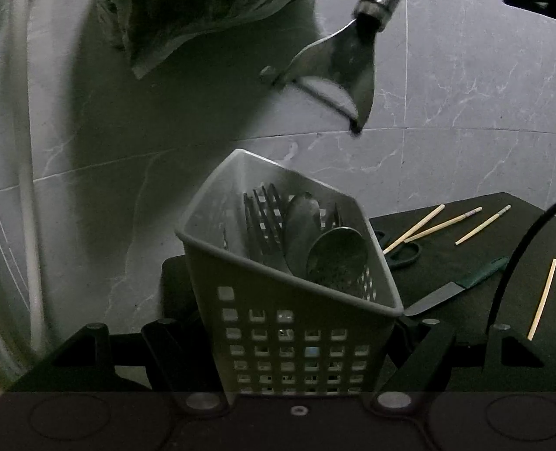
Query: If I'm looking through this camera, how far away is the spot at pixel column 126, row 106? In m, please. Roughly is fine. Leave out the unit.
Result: 0.33
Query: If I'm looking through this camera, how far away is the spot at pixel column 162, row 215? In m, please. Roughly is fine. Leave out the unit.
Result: 0.40
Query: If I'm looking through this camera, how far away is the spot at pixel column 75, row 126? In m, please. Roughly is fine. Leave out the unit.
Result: 0.32
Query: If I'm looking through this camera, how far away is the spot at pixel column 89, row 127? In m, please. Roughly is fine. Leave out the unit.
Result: 0.33
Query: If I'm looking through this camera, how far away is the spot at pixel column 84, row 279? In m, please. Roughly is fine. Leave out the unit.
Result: 0.40
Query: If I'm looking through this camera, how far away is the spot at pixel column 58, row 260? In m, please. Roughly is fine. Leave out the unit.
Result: 0.38
